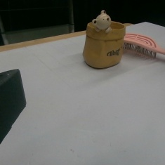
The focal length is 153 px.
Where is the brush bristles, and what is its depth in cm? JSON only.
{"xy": [139, 50], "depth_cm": 38.2}
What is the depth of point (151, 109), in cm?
22.1
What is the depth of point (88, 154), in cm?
16.0
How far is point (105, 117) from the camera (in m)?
0.204
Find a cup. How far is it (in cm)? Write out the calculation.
Location: (104, 44)
Edges: (85, 42), (123, 47)
Size in the image = √((123 - 85)² + (47 - 42)²) = 38 px
Actual size ≈ 7.7 cm
Depth = focal length × actual size / size in the image = 153 × 7.7 / 38 = 31.0 cm
